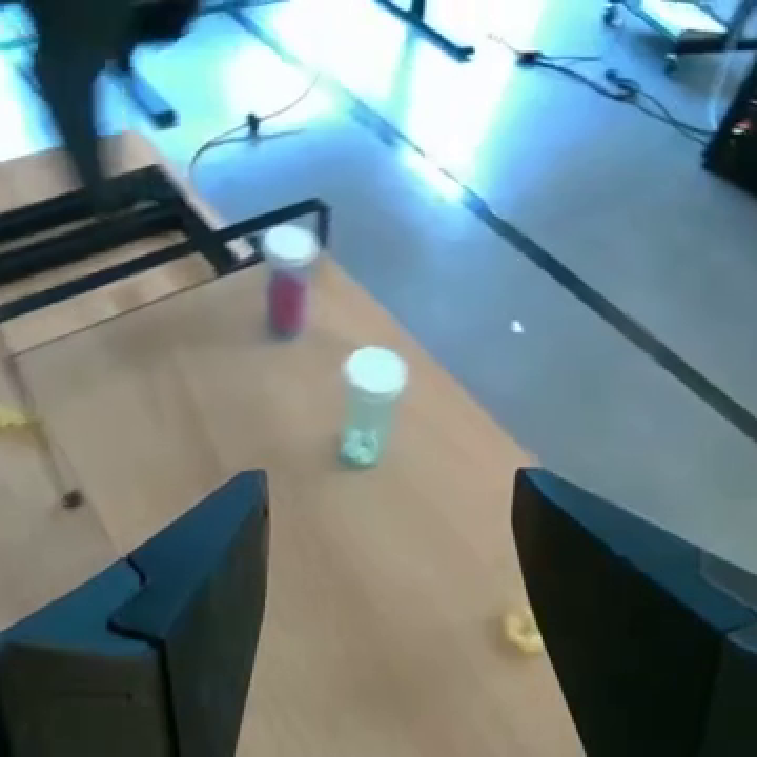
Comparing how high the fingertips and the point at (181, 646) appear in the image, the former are higher.
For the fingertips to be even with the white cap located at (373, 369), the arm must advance 183 millimetres.
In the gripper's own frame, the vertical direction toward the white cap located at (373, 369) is down.
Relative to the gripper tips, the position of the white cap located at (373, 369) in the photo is higher.
